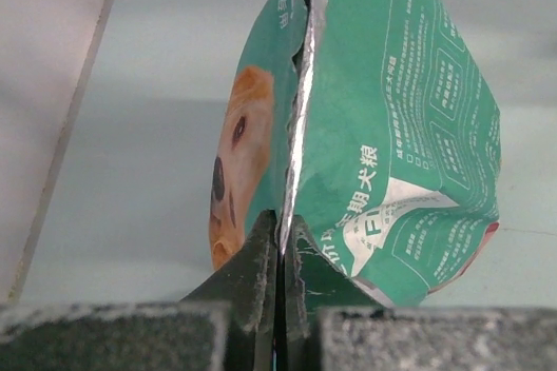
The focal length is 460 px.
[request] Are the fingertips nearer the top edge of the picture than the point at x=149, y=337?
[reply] Yes
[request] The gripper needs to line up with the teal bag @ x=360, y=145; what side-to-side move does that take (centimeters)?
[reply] right: 3
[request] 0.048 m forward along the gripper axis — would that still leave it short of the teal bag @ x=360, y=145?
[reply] No
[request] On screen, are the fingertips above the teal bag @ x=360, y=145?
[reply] No
